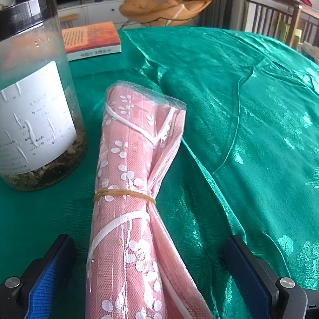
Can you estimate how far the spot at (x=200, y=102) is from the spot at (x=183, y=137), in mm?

55 mm

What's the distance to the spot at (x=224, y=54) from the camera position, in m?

0.313 m

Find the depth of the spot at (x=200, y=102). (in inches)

7.9 in

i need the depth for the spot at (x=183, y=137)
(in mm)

165 mm

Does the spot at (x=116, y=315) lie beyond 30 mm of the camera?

yes

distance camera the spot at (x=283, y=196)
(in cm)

13.4 cm

